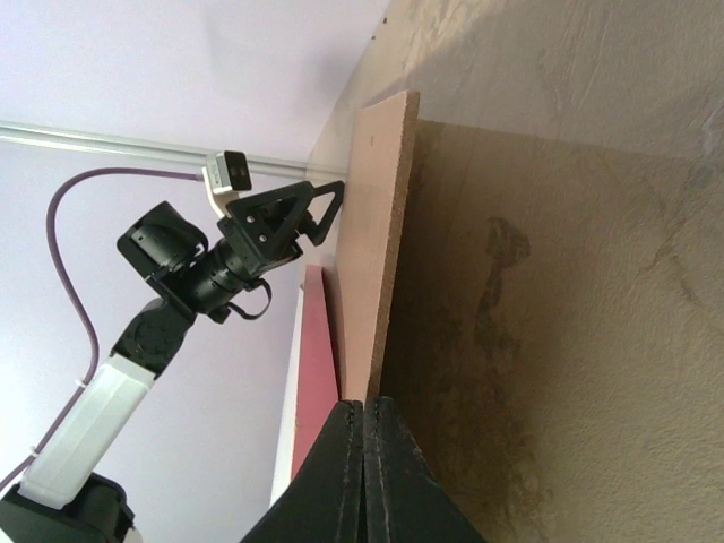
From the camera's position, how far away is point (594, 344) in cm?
12.9

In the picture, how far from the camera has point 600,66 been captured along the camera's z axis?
13.7 centimetres

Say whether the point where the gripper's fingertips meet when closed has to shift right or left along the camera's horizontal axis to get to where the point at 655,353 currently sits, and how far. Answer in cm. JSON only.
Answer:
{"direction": "right", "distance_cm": 7.3}

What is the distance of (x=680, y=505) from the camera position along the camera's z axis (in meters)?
0.10

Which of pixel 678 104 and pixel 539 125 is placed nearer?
pixel 678 104

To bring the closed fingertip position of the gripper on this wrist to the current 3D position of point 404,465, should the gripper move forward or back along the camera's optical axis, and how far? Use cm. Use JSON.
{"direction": "back", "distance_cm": 3.3}

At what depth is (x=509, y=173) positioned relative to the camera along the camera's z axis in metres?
0.18

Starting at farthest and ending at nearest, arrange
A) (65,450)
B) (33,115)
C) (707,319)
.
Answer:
(33,115) → (65,450) → (707,319)

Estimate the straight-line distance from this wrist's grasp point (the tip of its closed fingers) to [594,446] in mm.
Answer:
74

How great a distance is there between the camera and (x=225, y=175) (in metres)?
0.45

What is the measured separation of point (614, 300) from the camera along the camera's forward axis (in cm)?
12.4

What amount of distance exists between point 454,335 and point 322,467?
0.529 ft

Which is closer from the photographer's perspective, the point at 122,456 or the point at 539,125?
the point at 539,125

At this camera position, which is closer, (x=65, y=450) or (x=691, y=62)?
(x=691, y=62)

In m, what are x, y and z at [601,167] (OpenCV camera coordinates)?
(0.072, -0.031, 0.133)

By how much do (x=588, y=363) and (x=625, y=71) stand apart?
8.6 cm

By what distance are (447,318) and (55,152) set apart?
0.89 m

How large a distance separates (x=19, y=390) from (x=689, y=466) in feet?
3.30

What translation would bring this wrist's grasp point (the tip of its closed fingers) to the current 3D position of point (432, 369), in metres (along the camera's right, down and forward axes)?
(0.037, 0.020, 0.141)

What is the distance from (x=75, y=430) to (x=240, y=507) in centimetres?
55.7

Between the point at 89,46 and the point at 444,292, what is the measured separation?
521mm

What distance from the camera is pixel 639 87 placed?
0.400ft

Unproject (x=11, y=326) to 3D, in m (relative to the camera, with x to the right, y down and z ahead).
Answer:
(-0.639, 0.104, 0.799)

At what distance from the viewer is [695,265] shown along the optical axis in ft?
0.33

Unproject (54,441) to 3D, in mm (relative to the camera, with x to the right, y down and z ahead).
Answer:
(-312, 175, 444)

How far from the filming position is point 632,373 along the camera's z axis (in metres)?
0.12

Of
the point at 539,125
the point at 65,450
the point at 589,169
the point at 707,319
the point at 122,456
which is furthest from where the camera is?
the point at 122,456
